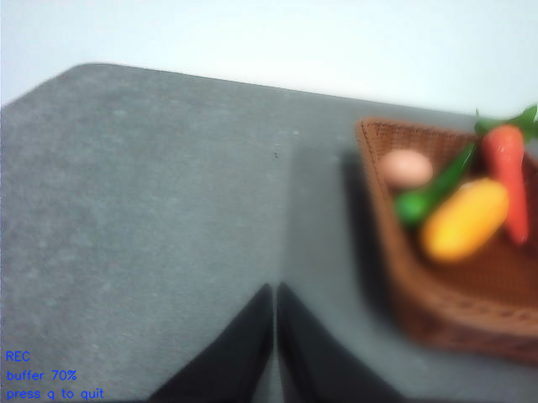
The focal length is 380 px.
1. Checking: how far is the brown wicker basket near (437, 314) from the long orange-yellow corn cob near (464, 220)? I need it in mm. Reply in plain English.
My estimate is 125 mm.
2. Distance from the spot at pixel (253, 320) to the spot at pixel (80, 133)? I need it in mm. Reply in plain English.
Looks like 438 mm.
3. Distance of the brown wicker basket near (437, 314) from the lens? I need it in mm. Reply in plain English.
Roughly 212 mm.
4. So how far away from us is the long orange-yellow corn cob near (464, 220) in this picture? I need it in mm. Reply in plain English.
The long orange-yellow corn cob near (464, 220) sits about 309 mm away.
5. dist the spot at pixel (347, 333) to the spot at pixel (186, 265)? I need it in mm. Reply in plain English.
That's roughly 131 mm.
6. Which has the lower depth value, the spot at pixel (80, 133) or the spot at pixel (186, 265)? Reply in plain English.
The spot at pixel (186, 265) is closer.
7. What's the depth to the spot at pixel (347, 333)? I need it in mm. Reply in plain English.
Approximately 266 mm.
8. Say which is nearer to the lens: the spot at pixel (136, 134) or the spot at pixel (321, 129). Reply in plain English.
The spot at pixel (136, 134) sits closer.
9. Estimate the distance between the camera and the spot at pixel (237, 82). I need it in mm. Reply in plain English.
713 mm or so.
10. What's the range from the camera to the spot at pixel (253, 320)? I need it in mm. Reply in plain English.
95 mm or so.
